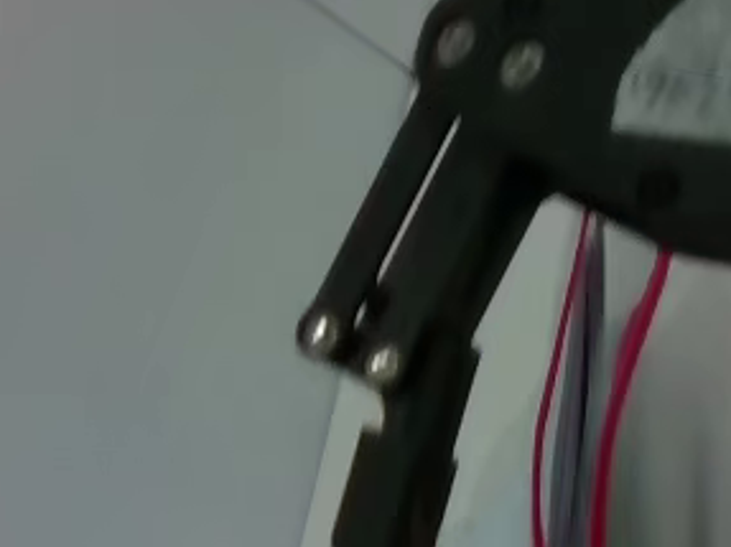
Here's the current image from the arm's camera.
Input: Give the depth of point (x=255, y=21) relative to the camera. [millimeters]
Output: Approximately 568 millimeters.
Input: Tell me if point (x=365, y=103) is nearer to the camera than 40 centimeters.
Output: Nope.
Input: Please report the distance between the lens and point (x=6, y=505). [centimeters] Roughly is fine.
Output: Around 44 centimeters.
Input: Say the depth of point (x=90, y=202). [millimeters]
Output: 493 millimeters from the camera.
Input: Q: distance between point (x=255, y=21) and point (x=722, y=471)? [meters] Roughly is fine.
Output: Roughly 0.30 meters in a straight line.
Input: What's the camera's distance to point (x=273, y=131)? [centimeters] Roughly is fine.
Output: 55 centimeters, roughly.
